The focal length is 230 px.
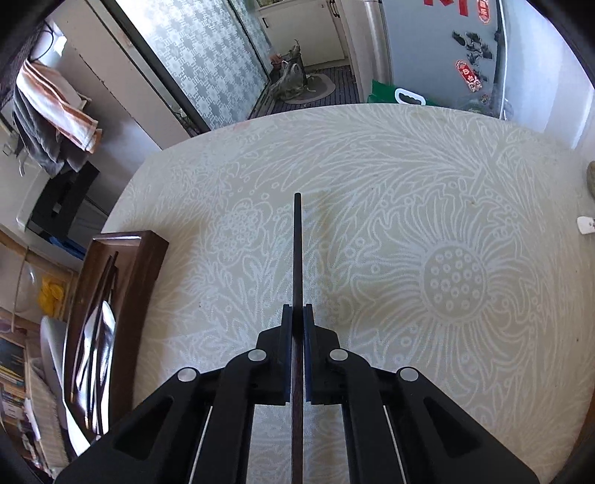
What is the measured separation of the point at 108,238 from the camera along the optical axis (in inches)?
8.57

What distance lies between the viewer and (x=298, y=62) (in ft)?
4.01

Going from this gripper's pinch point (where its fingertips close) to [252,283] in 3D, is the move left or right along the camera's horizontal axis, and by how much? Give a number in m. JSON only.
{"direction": "left", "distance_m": 0.033}

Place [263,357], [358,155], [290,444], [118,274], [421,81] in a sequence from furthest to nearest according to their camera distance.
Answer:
[421,81], [118,274], [358,155], [290,444], [263,357]

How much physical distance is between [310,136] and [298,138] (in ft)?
0.04

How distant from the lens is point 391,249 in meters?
0.14

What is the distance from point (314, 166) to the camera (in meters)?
0.19

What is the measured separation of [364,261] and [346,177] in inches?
2.89

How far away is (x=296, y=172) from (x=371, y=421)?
7.34 inches

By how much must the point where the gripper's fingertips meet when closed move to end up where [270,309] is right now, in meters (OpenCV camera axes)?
(-0.019, 0.002, 0.017)

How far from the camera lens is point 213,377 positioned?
0.07 m

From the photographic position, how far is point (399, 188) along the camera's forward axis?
0.15m

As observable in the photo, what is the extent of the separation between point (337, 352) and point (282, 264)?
0.284 ft

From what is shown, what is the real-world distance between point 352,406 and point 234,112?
125.7 centimetres

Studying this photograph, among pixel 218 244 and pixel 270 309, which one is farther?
pixel 218 244

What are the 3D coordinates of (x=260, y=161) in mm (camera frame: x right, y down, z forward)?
(-37, -90, 216)

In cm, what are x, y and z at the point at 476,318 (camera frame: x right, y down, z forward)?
(10.8, 4.0, 10.1)

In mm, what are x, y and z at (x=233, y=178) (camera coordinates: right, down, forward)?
(-64, -73, 217)

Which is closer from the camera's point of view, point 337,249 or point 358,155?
point 337,249

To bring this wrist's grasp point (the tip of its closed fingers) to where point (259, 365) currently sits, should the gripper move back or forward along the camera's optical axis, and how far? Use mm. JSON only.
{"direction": "back", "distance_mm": 56}

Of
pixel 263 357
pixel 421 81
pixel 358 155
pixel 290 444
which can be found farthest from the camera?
pixel 421 81

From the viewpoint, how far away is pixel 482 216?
12.3 cm

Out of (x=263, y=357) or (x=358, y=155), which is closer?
(x=263, y=357)

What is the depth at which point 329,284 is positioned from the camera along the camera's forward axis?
0.14 m

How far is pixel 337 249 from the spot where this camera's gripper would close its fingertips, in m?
0.05

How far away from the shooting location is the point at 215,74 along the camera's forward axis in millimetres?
799
